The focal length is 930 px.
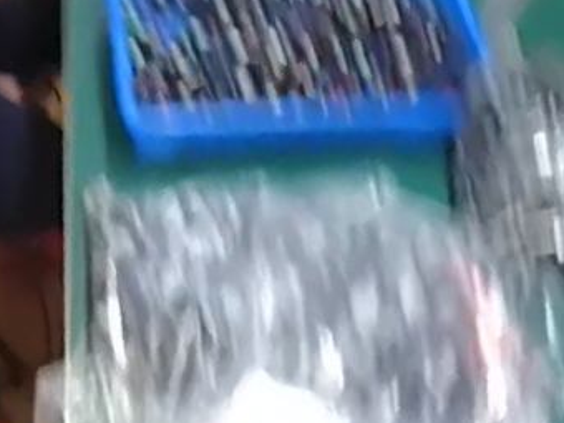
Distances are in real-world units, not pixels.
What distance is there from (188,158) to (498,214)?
0.282 meters

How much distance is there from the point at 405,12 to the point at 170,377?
0.475 meters

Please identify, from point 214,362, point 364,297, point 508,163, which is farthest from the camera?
point 508,163

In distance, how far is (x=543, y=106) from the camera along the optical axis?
864mm

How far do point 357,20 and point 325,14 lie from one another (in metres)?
0.038

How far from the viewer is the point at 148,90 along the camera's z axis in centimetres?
92.4

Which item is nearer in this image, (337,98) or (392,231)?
(392,231)

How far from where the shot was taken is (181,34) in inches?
38.17

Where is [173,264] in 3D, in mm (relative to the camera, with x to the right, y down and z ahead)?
(-87, 43, 737)

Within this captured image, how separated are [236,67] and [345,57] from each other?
108mm

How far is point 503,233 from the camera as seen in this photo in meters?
0.833

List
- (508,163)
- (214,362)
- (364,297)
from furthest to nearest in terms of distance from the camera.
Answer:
(508,163)
(364,297)
(214,362)

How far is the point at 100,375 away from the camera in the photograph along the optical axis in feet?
2.351

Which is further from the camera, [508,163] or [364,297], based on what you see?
[508,163]

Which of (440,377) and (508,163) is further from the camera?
(508,163)

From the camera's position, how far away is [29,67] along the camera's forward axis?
56.85 inches

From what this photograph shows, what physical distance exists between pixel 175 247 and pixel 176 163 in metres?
0.140

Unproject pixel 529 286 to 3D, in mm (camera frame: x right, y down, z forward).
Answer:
(204, 64, 799)

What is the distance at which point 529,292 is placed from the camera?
0.790 m

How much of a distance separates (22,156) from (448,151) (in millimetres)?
843

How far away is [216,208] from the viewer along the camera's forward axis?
0.773 metres

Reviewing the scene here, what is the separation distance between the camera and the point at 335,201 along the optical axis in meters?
0.799

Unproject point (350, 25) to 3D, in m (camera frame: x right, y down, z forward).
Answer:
(0.065, -0.182, 0.956)
